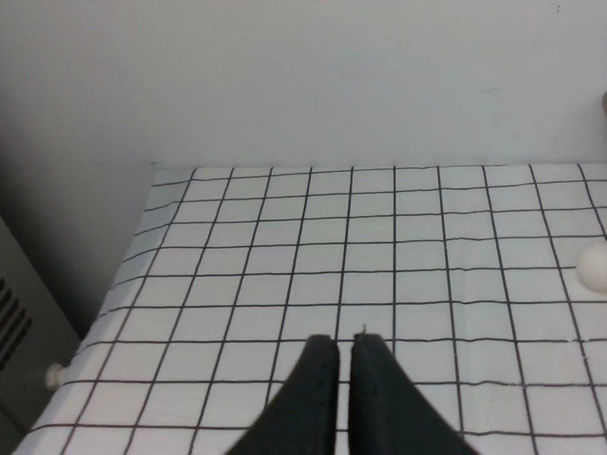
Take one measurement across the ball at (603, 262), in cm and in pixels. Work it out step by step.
True size: about 4.1 cm
Edges: (603, 241), (603, 292)
Size in pixels = 292 - 241 = 51 px
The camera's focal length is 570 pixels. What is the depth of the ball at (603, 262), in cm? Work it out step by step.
Distance from the camera = focal length * true size / size in pixels = 570 * 4.1 / 51 = 45.8 cm
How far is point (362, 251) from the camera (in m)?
0.542
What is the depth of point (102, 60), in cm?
61.2
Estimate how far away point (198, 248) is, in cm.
57.4
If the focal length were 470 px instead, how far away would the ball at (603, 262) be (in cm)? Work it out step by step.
Distance from the camera = focal length * true size / size in pixels = 470 * 4.1 / 51 = 37.8 cm
